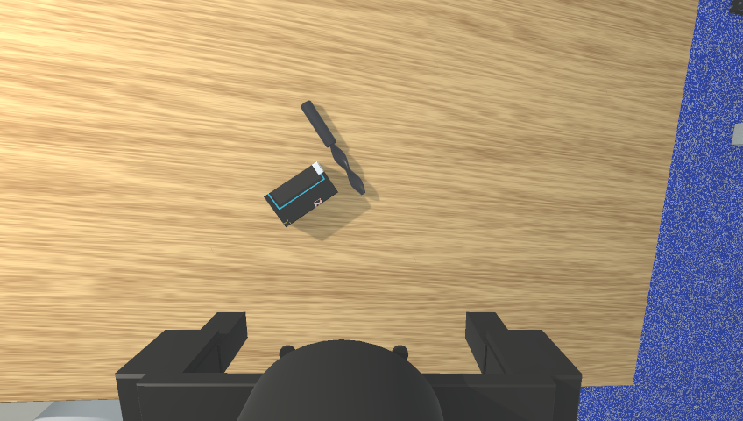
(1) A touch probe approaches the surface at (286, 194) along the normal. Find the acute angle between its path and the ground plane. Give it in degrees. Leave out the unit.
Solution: 90
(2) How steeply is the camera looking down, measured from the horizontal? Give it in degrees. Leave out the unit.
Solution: 78
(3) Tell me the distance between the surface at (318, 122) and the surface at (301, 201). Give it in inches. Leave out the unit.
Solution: 2.7
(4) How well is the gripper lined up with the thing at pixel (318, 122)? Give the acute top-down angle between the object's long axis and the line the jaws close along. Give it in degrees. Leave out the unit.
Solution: 58
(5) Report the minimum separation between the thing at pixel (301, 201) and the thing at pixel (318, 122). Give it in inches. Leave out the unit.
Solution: 0.5
